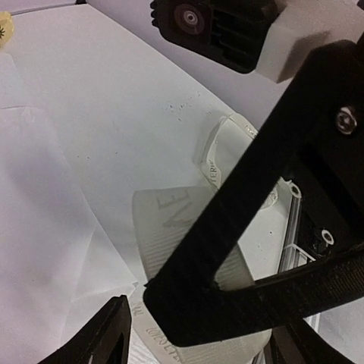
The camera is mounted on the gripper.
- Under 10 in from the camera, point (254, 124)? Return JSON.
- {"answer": false}
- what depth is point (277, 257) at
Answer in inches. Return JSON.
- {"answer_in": 15.0}
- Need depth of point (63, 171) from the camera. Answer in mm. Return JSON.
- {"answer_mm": 244}
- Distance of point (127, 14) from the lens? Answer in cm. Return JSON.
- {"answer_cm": 57.5}
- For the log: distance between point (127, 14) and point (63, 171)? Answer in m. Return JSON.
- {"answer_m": 0.542}
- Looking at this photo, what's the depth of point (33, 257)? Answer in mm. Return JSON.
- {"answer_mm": 184}
